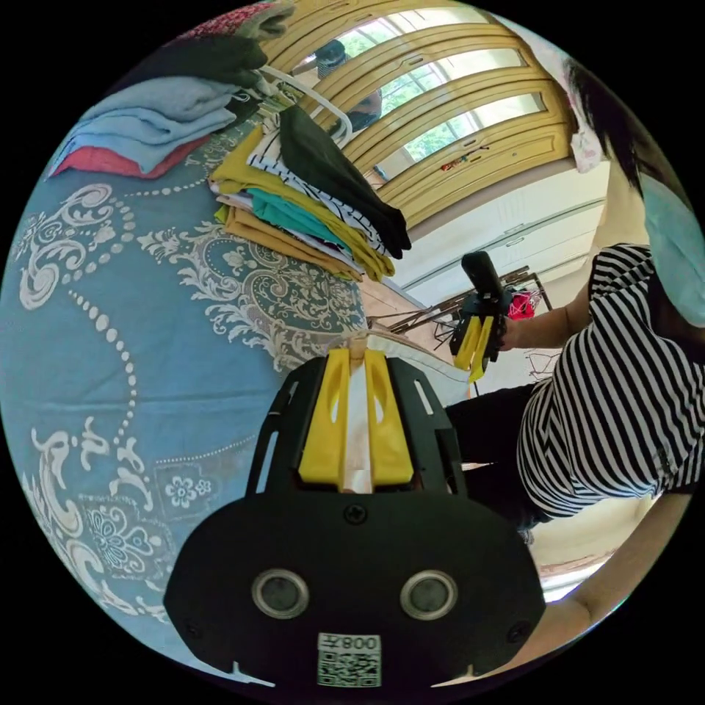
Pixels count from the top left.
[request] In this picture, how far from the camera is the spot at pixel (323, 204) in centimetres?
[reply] 26.3
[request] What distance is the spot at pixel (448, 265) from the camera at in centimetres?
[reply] 191.4
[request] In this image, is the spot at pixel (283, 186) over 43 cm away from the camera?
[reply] nope
